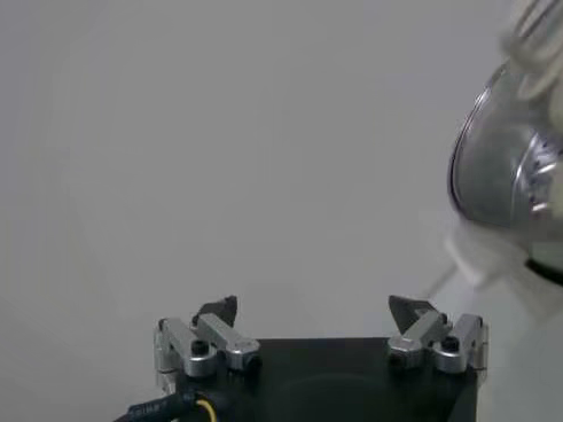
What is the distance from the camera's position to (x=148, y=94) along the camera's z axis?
2.019ft

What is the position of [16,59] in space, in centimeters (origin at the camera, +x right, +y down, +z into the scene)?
(-42.8, -24.5, 62.0)

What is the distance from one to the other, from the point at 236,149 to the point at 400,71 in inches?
11.15

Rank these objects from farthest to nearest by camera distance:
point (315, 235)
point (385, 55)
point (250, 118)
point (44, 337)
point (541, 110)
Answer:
point (44, 337), point (315, 235), point (250, 118), point (385, 55), point (541, 110)

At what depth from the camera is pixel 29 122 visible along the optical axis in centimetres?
64.8

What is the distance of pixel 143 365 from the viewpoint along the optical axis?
0.783m

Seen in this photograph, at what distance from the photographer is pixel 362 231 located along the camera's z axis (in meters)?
0.645

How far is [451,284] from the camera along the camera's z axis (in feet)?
2.116

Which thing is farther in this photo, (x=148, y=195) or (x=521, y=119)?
(x=148, y=195)

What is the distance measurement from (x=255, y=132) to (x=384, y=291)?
362mm

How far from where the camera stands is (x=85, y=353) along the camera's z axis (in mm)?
793

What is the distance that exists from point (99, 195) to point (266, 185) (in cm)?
30.4

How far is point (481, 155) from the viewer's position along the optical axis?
0.348 meters

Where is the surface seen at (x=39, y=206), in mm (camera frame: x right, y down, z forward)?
(-447, -7, 706)

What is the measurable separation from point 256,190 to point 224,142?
95 mm

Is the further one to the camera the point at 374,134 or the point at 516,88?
the point at 374,134

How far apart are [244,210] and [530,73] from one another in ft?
1.474

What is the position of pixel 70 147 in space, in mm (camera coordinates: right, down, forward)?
(-364, -110, 660)

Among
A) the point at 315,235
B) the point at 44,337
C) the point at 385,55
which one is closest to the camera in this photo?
the point at 385,55

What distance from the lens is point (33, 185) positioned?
0.692m

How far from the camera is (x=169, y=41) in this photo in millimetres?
587

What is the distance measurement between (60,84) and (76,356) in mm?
545

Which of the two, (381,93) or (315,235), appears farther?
(315,235)
